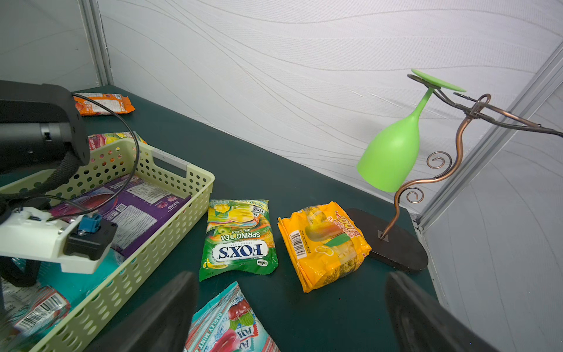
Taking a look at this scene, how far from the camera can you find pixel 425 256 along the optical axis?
0.497m

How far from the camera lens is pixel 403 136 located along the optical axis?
0.314 meters

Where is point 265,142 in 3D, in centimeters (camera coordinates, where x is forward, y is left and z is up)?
(69.5, 8.0, 9.8)

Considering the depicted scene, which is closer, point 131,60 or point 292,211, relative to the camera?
point 292,211

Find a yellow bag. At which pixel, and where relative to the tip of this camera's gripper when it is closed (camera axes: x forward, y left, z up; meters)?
(326, 244), offset (0.290, -0.074, -0.080)

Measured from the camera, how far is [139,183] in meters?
0.405

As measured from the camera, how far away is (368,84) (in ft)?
1.753

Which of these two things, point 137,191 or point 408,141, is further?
point 137,191

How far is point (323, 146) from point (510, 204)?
45.2cm

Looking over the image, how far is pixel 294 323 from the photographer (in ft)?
1.033

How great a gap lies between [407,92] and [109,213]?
0.699m

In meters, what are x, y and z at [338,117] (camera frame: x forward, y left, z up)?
(0.594, -0.153, 0.153)

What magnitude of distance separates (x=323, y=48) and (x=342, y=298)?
21.51 inches

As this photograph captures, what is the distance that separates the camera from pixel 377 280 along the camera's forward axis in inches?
16.65

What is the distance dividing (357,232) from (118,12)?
3.029ft

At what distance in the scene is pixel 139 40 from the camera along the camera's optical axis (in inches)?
25.30

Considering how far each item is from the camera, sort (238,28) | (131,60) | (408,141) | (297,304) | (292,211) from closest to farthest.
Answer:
(408,141)
(297,304)
(292,211)
(238,28)
(131,60)

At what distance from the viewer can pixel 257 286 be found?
1.128 ft

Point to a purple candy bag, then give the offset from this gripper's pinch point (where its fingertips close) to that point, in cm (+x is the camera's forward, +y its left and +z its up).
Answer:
(142, 210), offset (26.4, 26.6, -1.4)

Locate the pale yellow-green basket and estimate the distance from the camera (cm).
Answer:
(170, 225), 31.1 cm
